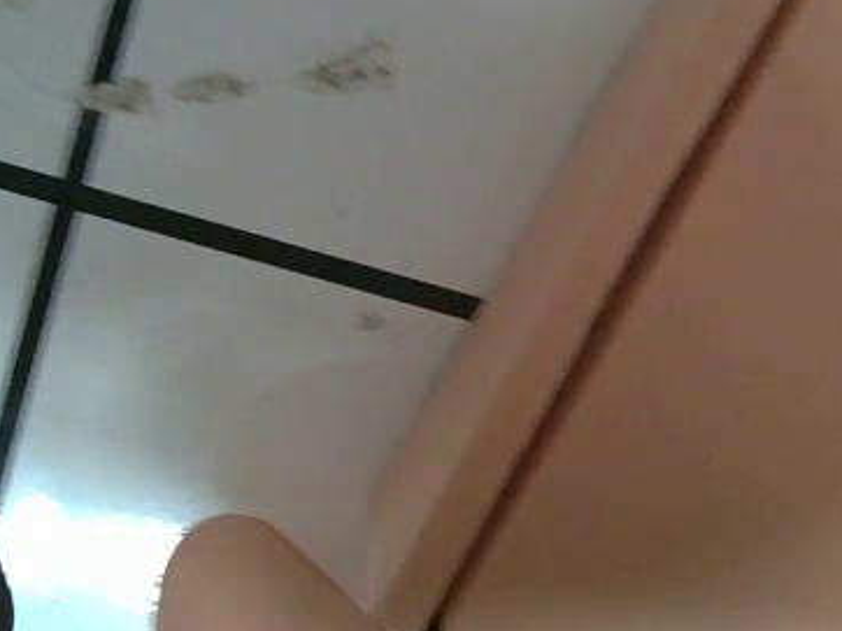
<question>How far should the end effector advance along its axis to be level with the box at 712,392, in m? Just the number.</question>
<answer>0.018</answer>
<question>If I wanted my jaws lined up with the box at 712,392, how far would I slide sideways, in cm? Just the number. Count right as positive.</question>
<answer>3.0</answer>
